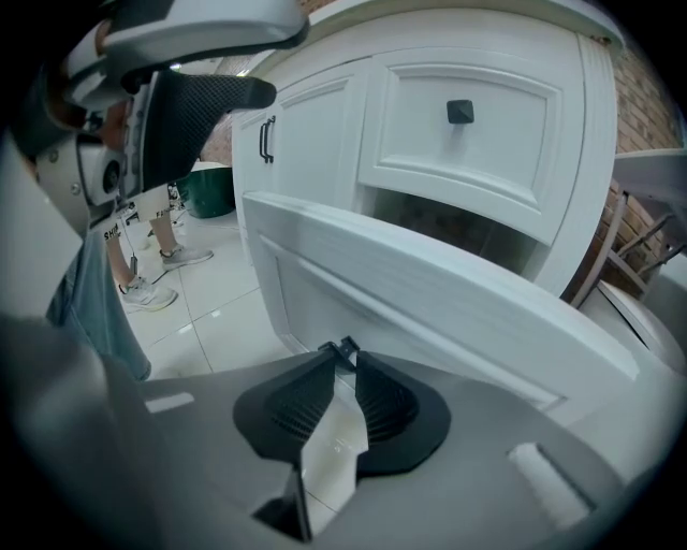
how far away is the surface at (474, 160) from the camera in this shot
Give it in centimetres. Just the number.

13.3

What is the distance between the camera and the surface at (443, 162)? Give it in centimetres. Just the number.

15.7

Need the closer of the surface at (302, 142) and the surface at (381, 144) to the camera.

surface at (381, 144)

Give me the depth of the surface at (242, 286). Give it in centimetres. Just the number.

64.0

Need to know the nearer one: the surface at (281, 190) or the surface at (220, 273).

surface at (281, 190)

What's the length of the vector from the surface at (302, 142) to the surface at (443, 162)? Give it in centimetres. Just the number.

27.7

